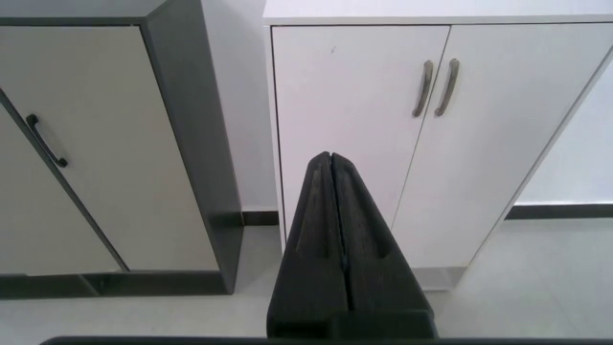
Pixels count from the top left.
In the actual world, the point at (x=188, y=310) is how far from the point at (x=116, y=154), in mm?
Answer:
Approximately 547 mm
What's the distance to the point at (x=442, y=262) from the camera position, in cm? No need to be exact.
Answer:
Approximately 84 cm
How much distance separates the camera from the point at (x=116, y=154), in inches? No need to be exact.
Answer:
Approximately 22 in
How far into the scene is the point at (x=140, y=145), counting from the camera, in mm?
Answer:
Approximately 557 mm
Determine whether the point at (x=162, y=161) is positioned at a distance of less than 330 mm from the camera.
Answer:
No
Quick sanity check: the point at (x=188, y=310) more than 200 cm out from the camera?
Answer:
No
